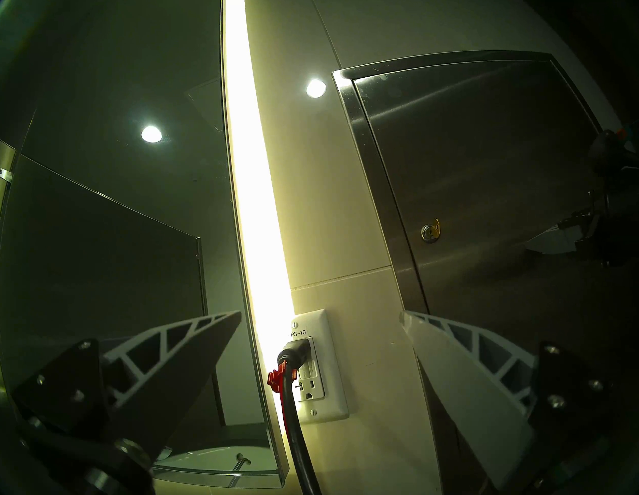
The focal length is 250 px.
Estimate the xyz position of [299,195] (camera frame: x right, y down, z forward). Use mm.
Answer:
(-26, -67, 317)

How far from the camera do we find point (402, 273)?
278mm

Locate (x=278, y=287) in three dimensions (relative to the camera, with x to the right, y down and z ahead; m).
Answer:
(-0.049, 0.048, 0.294)

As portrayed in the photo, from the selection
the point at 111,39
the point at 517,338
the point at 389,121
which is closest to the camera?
the point at 517,338

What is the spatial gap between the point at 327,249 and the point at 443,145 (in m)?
0.204

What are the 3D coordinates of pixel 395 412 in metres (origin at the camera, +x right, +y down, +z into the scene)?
(0.083, 0.180, 0.251)

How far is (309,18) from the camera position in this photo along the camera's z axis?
395 millimetres

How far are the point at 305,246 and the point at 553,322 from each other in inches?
12.50

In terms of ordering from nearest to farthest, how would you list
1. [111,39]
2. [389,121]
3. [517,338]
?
[517,338] → [389,121] → [111,39]

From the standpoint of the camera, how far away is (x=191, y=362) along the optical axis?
3.04 inches

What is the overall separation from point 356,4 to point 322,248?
0.485 metres

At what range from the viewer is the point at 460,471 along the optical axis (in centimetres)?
22.4

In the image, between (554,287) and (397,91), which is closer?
(554,287)

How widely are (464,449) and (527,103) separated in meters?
0.480

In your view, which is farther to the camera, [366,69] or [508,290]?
[366,69]

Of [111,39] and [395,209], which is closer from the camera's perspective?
[395,209]

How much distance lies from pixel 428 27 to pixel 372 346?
1.730ft

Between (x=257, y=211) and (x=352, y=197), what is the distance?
123 millimetres

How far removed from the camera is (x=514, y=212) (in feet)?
0.917

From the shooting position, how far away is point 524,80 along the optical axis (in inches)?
12.59

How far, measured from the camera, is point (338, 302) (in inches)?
11.13

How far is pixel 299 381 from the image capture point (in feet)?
0.858

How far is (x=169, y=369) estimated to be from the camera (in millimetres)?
67
